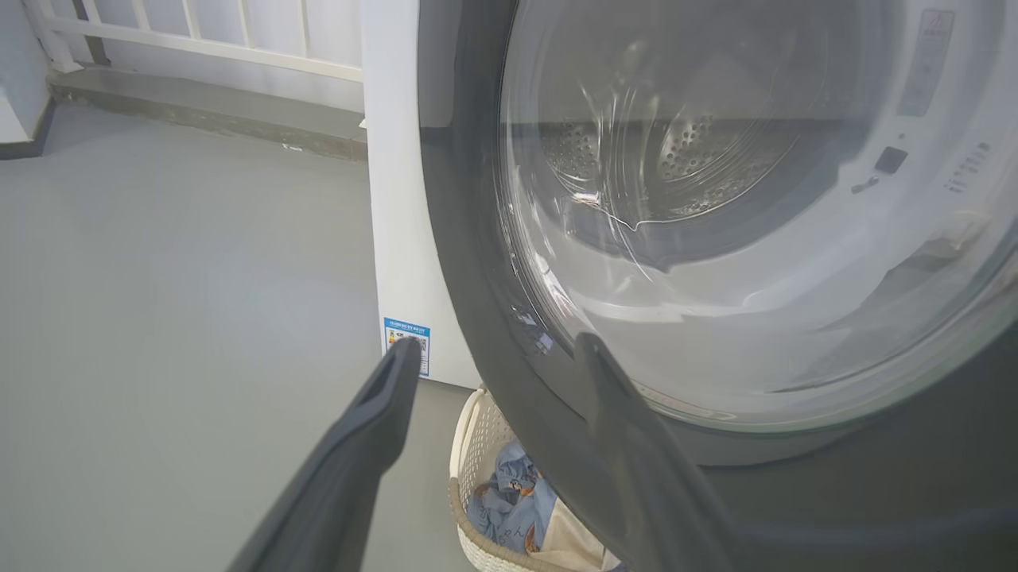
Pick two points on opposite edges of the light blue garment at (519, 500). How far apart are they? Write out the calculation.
True size ≈ 8.6 cm
Edge pixels: (488, 480), (549, 520)
Apparent size = sqrt((549 - 488)^2 + (520 - 480)^2) = 73 px
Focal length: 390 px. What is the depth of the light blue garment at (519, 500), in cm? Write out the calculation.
Distance from the camera = focal length * true size / apparent size = 390 * 8.6 / 73 = 45.9 cm
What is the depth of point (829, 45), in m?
0.307
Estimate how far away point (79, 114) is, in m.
1.067
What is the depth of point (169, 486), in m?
0.443
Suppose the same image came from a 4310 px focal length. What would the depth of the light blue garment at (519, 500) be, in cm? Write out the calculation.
Distance from the camera = focal length * true size / apparent size = 4310 * 8.6 / 73 = 507.8 cm
